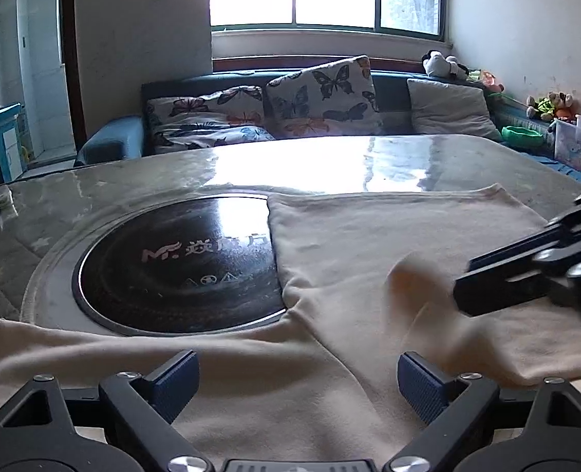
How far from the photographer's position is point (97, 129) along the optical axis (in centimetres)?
191.3

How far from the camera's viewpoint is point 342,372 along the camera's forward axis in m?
0.18

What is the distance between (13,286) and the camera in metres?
0.27

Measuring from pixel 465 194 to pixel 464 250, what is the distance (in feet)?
0.44

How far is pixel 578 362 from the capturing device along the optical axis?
0.555ft

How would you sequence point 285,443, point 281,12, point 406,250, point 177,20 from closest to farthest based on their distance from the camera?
1. point 285,443
2. point 406,250
3. point 177,20
4. point 281,12

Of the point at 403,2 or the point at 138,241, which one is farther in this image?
the point at 403,2

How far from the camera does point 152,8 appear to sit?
1727 millimetres

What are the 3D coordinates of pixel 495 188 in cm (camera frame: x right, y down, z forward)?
(24.1, -6.0, 40.6)

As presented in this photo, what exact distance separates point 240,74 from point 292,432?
206.2cm

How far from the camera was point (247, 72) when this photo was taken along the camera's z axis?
6.489ft

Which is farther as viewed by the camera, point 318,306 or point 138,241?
point 138,241

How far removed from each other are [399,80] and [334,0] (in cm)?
106.1

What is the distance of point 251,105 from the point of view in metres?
1.89

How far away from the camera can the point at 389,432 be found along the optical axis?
0.15 m

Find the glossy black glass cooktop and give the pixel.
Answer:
[189,273]

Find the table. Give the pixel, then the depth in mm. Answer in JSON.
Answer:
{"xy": [400, 155], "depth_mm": 570}

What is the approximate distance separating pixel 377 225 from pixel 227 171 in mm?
243

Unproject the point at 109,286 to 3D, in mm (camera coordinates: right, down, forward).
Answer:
(-142, 37, 276)

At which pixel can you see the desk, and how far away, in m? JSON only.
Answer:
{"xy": [40, 263], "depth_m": 0.304}
